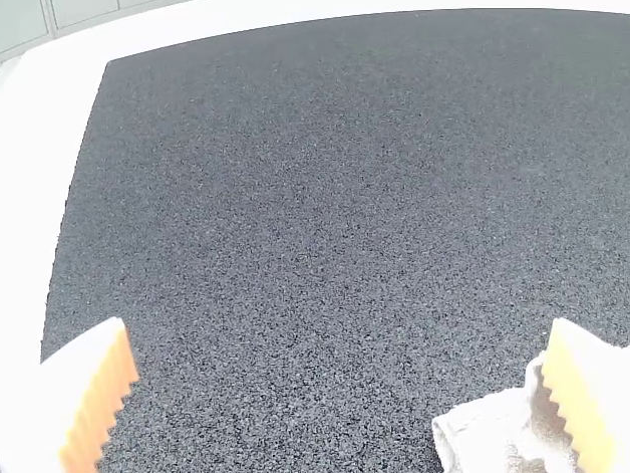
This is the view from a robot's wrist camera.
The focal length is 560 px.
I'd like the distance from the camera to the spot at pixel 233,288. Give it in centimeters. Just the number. 35.9
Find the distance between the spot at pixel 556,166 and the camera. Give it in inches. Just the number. 17.1
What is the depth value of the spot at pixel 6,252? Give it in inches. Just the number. 16.2
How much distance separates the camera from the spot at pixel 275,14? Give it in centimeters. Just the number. 75.8
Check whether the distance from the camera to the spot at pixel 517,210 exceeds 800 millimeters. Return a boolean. False
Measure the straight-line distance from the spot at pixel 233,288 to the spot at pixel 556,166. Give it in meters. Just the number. 0.287
